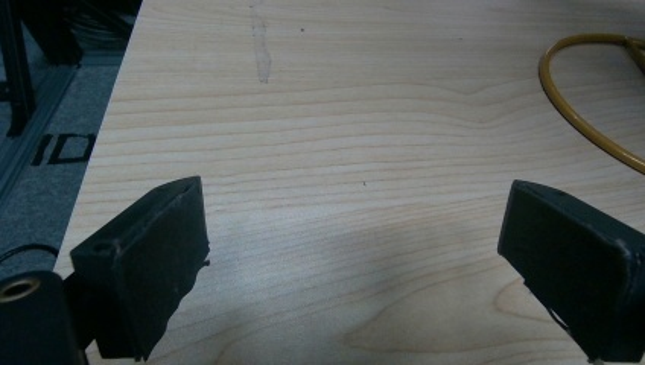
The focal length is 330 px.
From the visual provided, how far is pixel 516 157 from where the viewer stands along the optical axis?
0.555 ft

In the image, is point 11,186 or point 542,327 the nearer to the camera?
point 542,327

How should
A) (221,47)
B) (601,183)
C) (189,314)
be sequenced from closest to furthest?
(189,314)
(601,183)
(221,47)

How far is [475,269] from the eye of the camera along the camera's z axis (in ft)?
0.417

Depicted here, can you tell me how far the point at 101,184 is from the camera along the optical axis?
135mm

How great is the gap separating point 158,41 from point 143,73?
0.034 metres

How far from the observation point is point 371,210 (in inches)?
5.52

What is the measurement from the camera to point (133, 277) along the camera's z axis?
62 millimetres

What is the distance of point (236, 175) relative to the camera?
0.476 ft

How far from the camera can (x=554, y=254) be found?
7.7 cm

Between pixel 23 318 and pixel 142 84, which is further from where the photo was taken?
pixel 142 84

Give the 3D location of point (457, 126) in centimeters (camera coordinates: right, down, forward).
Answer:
(7.3, -3.1, 18.0)

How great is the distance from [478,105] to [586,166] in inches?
2.48

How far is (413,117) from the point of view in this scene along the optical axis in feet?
0.594

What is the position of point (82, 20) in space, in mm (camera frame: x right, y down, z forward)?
(-671, -455, 917)

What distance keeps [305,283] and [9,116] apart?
105.8cm
